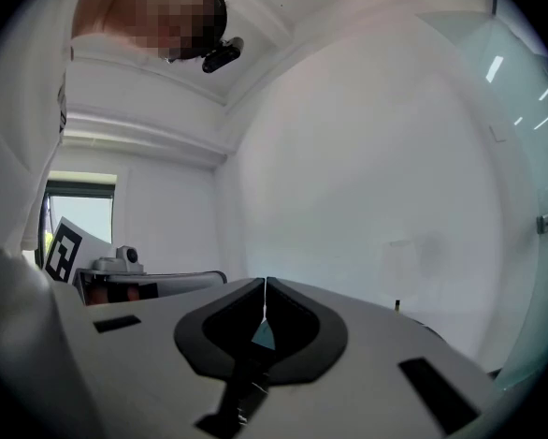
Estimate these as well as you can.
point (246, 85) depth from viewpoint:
1315 mm
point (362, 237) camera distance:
663 mm
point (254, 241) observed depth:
1185 mm
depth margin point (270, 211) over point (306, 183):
200 mm
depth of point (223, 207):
1505 mm
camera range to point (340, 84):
635 mm
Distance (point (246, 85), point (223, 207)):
1557 mm
